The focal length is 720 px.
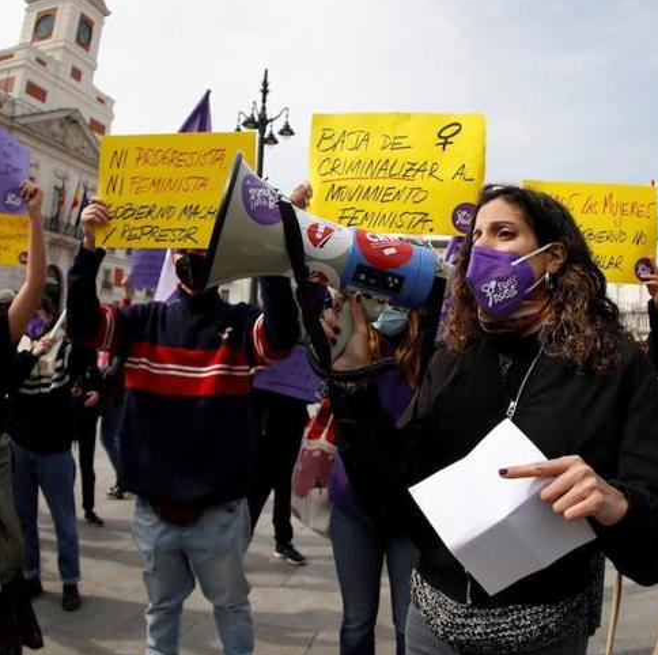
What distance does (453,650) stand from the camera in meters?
1.66

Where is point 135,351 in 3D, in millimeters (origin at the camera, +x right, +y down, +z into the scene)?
(-855, 101, 3281)

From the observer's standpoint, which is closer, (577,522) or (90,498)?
(577,522)

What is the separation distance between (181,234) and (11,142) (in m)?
1.34

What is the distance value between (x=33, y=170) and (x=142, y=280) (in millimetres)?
38546

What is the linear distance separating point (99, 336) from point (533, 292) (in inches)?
79.9

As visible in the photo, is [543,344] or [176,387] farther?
[176,387]

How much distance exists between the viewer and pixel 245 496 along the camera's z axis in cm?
334

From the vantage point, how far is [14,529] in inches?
132

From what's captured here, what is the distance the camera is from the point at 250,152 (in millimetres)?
3700

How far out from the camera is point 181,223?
3777 millimetres

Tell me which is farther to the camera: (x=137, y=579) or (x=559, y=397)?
(x=137, y=579)

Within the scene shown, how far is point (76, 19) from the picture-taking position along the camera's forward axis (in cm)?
5020

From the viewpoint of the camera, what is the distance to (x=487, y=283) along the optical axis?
67.1 inches

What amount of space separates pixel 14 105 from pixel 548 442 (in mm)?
45892

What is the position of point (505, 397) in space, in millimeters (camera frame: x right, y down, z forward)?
(413, 163, 1679)

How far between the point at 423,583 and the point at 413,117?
3.23 meters

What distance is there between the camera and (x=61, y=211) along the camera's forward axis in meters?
43.9

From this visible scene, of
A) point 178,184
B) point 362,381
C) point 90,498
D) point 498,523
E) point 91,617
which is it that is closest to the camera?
point 498,523

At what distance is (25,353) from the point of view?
3.76 m

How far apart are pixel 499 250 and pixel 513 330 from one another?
201 mm

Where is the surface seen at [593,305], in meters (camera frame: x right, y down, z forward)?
(0.62, -0.05, 1.66)

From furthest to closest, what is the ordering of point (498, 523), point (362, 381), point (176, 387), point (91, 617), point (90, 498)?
point (90, 498) → point (91, 617) → point (176, 387) → point (362, 381) → point (498, 523)
